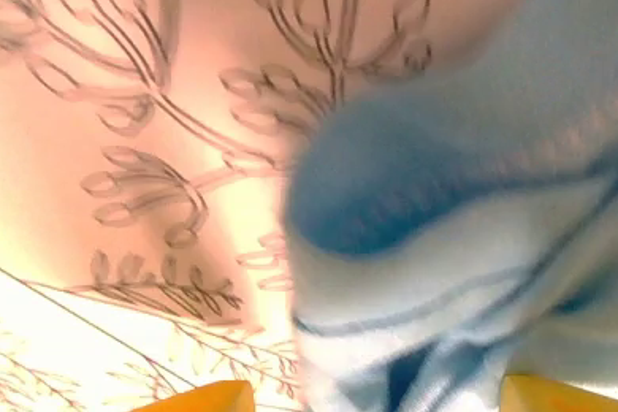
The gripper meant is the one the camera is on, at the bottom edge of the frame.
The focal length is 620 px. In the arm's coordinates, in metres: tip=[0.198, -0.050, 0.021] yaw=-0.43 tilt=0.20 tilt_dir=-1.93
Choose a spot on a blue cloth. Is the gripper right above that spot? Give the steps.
Blue cloth: at (617, 202)
Where the gripper would land: (377, 384)
Gap right in the image ~ 0.031 m
Gap up in the image ~ 0.034 m
Image right, in the arm's axes = (cos(yaw), sin(yaw)) = (cos(-0.43), sin(-0.43)) = (0.909, -0.417)
Image up, in the arm's axes = (-sin(yaw), cos(yaw)) = (0.417, 0.909)
Move = gap right * image right + gap up * image up = 0.031 * (0.909, -0.417) + 0.034 * (0.417, 0.909) = (0.042, 0.018) m
Target = tip + move = (0.198, -0.050) + (0.042, 0.018) = (0.240, -0.032) m
Length of the move = sqrt(0.042**2 + 0.018**2) = 0.046 m
Lined up (within 0.02 m)? 0.046 >= 0.02, so no
